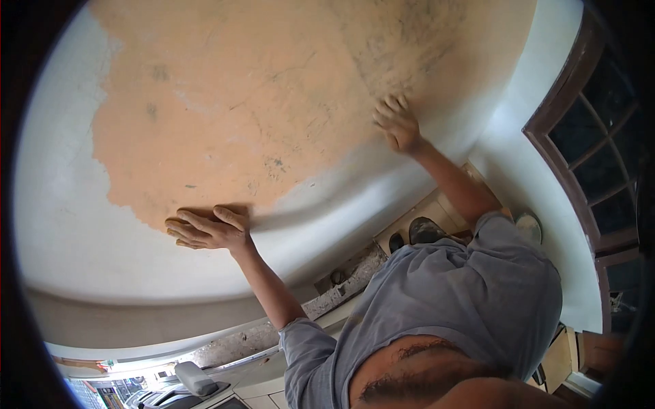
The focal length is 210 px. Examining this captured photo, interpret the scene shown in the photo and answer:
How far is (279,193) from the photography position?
1.239ft

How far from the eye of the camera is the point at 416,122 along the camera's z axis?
37.0 cm

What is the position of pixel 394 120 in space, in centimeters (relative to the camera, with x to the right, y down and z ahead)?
(11.1, -15.6, 35.1)

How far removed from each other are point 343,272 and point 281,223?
4.625 ft

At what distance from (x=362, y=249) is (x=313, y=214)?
120.1cm

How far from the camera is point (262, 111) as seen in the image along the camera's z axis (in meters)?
0.220

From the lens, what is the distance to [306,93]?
0.232 metres

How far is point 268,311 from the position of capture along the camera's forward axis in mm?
395

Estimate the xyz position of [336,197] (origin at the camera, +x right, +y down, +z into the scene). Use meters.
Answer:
(0.005, -0.021, 0.543)

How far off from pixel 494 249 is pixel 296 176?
341 mm

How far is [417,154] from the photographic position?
1.328 ft

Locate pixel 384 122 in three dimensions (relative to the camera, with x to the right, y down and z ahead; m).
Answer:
(0.090, -0.150, 0.350)

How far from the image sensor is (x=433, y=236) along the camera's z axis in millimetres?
669

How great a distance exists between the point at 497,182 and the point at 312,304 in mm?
1938

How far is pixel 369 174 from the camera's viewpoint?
0.522 metres

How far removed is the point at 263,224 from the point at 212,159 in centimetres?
22.8

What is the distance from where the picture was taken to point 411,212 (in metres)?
1.514
